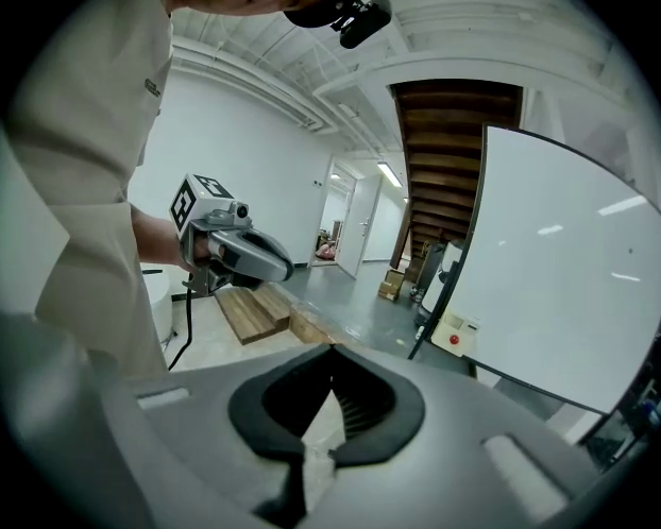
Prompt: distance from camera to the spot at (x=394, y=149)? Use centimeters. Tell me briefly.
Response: The range from the camera to the spot at (x=394, y=149) is 225.2cm.

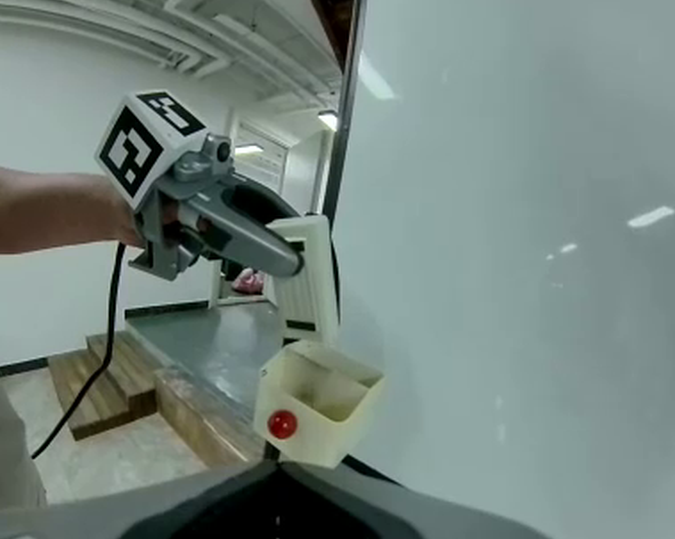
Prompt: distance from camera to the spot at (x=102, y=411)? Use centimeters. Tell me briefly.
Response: The range from the camera to the spot at (x=102, y=411) is 94.0cm.

